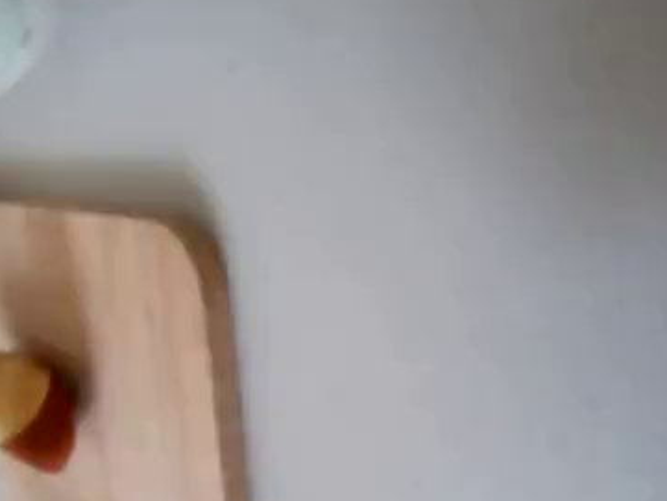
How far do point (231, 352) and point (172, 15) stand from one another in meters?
0.079

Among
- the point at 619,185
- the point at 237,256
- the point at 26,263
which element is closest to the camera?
the point at 619,185

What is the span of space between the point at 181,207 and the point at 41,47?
0.169 ft

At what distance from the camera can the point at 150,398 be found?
0.177m

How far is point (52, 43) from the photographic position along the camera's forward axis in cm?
17.5

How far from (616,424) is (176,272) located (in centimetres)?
10.0

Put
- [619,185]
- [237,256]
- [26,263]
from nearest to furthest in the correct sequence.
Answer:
[619,185] → [237,256] → [26,263]

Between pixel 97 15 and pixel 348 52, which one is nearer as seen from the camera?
pixel 348 52

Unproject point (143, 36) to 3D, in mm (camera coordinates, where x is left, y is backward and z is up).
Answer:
(45, -156, 50)

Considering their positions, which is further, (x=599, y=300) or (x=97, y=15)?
(x=97, y=15)

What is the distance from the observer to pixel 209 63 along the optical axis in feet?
0.481

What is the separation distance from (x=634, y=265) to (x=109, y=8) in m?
0.128

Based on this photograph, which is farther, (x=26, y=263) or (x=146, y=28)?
(x=26, y=263)

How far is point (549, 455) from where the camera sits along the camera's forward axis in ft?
0.401

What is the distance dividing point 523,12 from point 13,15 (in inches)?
4.09

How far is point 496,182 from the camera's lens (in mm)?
118

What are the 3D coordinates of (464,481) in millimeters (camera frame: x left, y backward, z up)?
(-28, -133, -48)

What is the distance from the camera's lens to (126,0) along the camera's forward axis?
0.157 m

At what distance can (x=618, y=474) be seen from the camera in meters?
0.116

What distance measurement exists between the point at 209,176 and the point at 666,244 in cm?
9.4

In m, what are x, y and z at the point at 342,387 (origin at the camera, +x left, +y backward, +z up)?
(-0.002, -0.146, -0.031)

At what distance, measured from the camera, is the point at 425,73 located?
0.396 feet

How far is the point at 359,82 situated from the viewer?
0.420 ft
